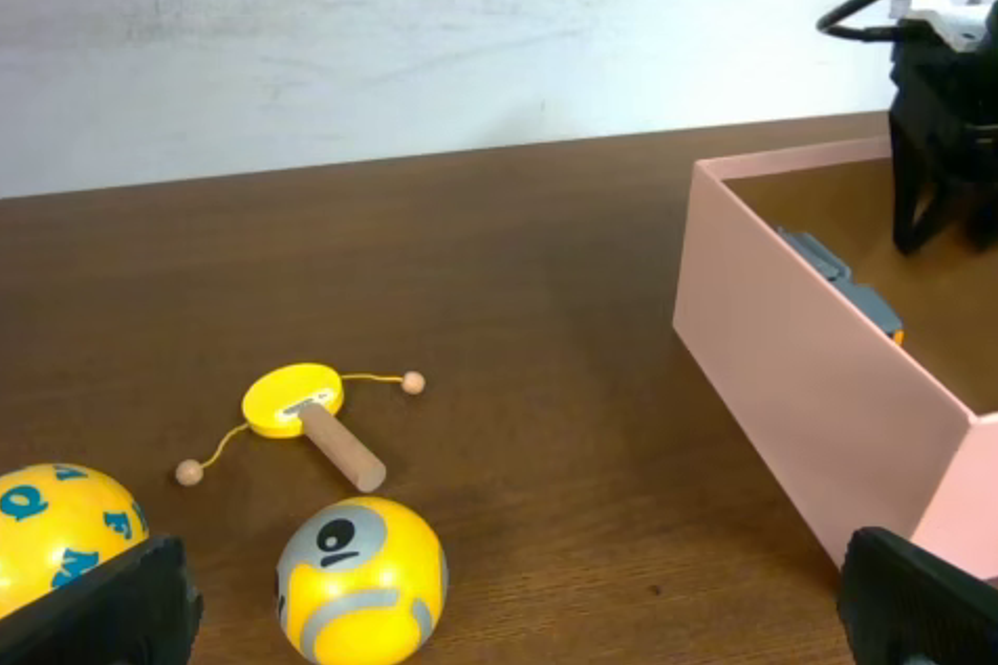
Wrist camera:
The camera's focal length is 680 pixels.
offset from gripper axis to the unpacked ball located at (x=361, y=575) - left: 5.0 cm and down: 9.0 cm
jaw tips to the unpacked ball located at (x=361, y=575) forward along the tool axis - 8.5 cm
